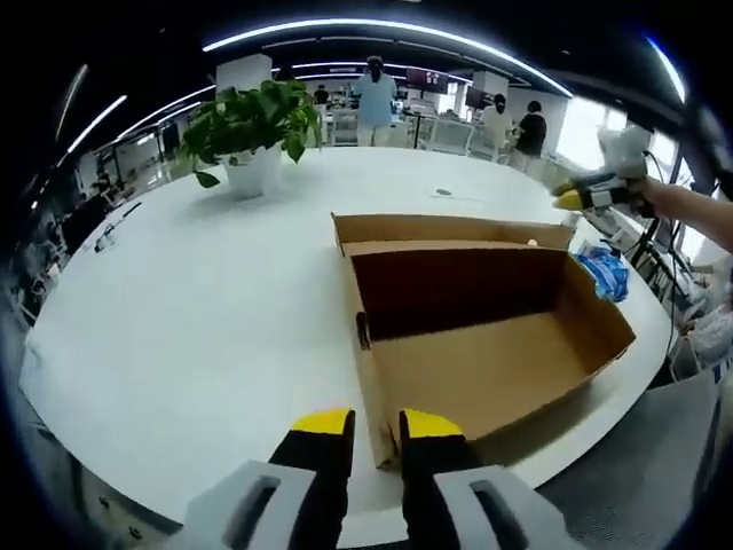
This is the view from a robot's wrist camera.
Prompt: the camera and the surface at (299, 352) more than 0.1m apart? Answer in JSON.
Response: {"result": true}

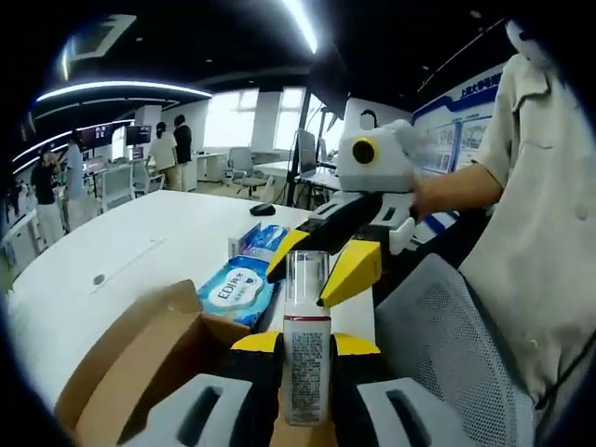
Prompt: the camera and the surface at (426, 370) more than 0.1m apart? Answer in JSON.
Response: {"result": true}

